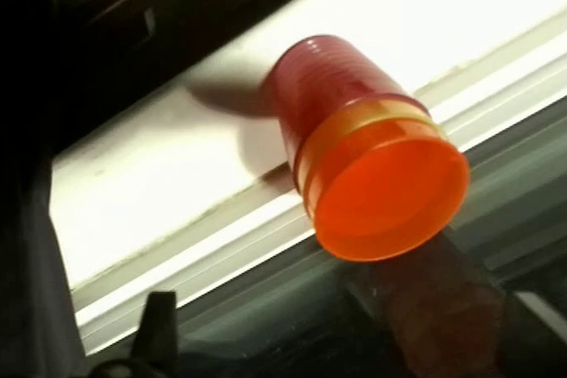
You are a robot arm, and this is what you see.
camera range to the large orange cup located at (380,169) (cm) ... 28
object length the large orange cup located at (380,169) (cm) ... 13
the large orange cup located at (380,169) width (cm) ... 7
